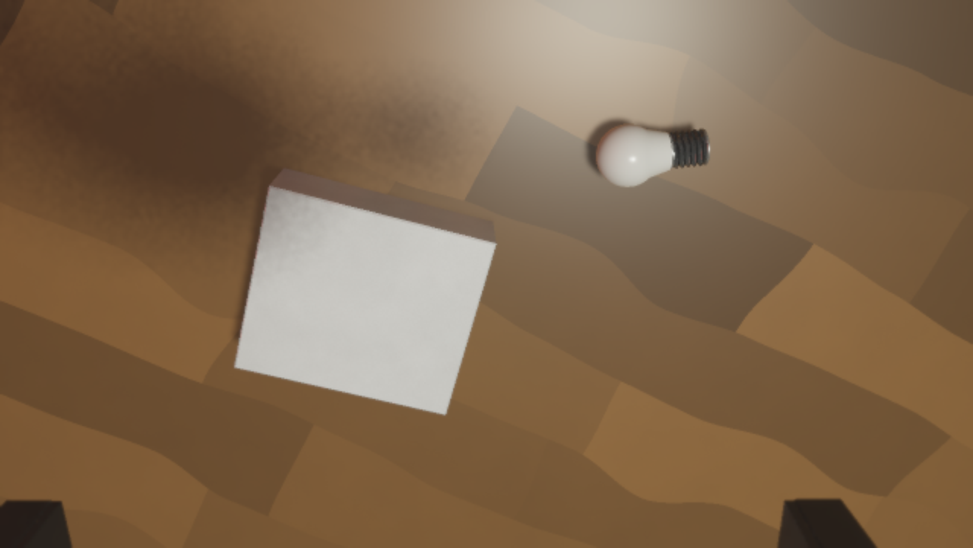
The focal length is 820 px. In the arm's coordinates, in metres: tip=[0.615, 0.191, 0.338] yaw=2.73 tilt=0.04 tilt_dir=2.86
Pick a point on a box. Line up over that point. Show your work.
Box: pixel (364, 291)
Spot straight below the gripper: (445, 144)
Gap right in the picture ~ -0.037 m
Gap up in the picture ~ -0.059 m
Picture right, in the arm's axes = (cos(yaw), sin(yaw)) = (cos(2.73), sin(2.73)) = (-0.916, 0.400)
Picture up, in the arm's axes = (-sin(yaw), cos(yaw)) = (-0.400, -0.916)
Move = gap right * picture right + gap up * picture up = -0.037 * (-0.916, 0.400) + (-0.059) * (-0.400, -0.916) = (0.057, 0.039) m
Goal = tip + move = (0.615, 0.191) + (0.057, 0.039) = (0.672, 0.230) m
Distance to move = sqrt(0.057**2 + 0.039**2) = 0.069 m
Lined up before the move (within 0.02 m)? 0.069 >= 0.02, so no
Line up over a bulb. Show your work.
Bulb: pixel (648, 152)
Spot straight below the gripper: (445, 144)
Gap right in the picture ~ 0.087 m
Gap up in the picture ~ 0.000 m
Picture right, in the arm's axes = (cos(yaw), sin(yaw)) = (cos(2.73), sin(2.73)) = (-0.916, 0.400)
Picture up, in the arm's axes = (-sin(yaw), cos(yaw)) = (-0.400, -0.916)
Move = gap right * picture right + gap up * picture up = 0.087 * (-0.916, 0.400) + 0.000 * (-0.400, -0.916) = (-0.080, 0.035) m
Goal = tip + move = (0.615, 0.191) + (-0.080, 0.035) = (0.535, 0.226) m
Distance to move = sqrt((-0.080)**2 + 0.035**2) = 0.087 m
Lined up before the move (within 0.02 m)? 0.087 >= 0.02, so no
